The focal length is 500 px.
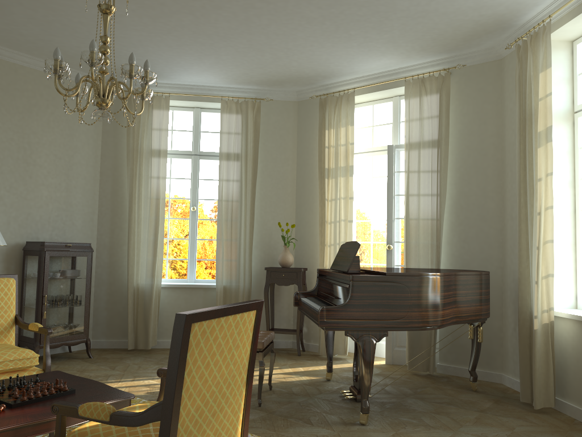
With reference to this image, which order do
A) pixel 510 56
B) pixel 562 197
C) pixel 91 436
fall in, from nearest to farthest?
pixel 91 436, pixel 562 197, pixel 510 56

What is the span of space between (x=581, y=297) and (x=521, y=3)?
2.72 m

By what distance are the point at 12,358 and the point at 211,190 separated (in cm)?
409

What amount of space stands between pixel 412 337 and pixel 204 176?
3.66 meters

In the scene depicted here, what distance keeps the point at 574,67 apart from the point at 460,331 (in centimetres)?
292

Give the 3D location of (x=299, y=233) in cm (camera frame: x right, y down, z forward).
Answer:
(12, 20, 707)

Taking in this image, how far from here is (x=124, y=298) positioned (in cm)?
677

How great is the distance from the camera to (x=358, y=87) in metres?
6.42

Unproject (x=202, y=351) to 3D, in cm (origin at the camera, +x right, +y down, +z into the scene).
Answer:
(-35, 53, 199)

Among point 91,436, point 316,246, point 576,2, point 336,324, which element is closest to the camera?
point 91,436

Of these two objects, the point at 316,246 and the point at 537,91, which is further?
the point at 316,246

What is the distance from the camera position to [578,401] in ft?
13.7

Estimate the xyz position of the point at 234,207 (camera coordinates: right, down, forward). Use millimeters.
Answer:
(-770, -151, 6861)

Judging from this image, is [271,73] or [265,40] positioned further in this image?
[271,73]

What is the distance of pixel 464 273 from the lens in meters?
4.48

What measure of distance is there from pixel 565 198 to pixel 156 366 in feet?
15.2

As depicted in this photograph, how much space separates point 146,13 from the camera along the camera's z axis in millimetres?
4887

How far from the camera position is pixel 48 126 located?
6.29 m

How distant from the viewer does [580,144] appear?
15.5 ft

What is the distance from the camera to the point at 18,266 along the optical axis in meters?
5.97

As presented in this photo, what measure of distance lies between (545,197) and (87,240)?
5436 millimetres

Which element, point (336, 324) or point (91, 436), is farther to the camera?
point (336, 324)

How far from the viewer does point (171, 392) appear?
183cm
